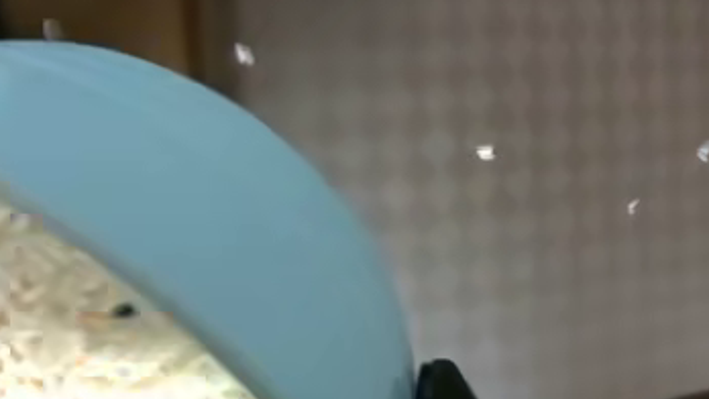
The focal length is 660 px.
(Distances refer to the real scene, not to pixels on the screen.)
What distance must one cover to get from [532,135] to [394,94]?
0.205 ft

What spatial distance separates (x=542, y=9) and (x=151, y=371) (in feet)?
0.690

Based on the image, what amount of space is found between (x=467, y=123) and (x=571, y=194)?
5.8cm

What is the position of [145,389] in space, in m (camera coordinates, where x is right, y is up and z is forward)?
(-0.035, -0.032, 0.118)

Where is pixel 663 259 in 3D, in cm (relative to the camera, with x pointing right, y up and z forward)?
(14.1, -2.7, 29.3)

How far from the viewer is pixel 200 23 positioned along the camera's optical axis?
226 mm

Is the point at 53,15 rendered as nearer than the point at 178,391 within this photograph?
No

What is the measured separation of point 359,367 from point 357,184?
168 millimetres

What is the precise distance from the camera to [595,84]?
272 millimetres

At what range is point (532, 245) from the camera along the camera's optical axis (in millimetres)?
273

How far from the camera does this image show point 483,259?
0.877 feet

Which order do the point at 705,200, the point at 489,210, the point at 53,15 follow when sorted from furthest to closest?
the point at 705,200 > the point at 489,210 > the point at 53,15

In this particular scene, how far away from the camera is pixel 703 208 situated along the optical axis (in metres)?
0.296

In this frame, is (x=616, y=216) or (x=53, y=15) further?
(x=616, y=216)

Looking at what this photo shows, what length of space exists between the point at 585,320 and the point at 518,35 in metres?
0.127

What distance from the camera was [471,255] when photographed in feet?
0.871

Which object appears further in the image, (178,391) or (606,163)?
(606,163)

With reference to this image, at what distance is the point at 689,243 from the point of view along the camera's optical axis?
0.971ft

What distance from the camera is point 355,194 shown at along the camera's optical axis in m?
0.249

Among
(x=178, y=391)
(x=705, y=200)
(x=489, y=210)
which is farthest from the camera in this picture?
(x=705, y=200)

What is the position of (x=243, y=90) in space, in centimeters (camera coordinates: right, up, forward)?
(-3.8, 3.8, 23.3)

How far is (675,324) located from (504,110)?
0.135 meters

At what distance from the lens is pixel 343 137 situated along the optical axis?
9.64 inches
